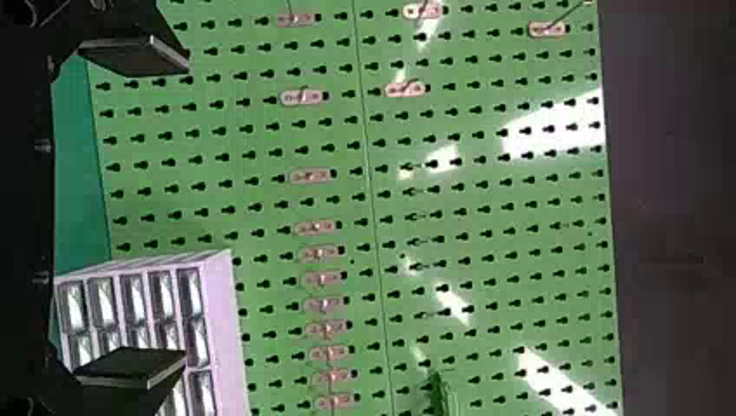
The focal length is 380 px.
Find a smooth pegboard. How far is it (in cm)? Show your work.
Pixel: (464, 200)
Edge pixels: (108, 207), (608, 207)
Span in the image = 608 − 108 = 500 px
True span ≈ 98.1 cm
Depth = focal length × true span / span in the image = 380 × 98.1 / 500 = 74.6 cm
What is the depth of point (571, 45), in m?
0.747
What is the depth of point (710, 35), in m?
0.853
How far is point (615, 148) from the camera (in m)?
0.844
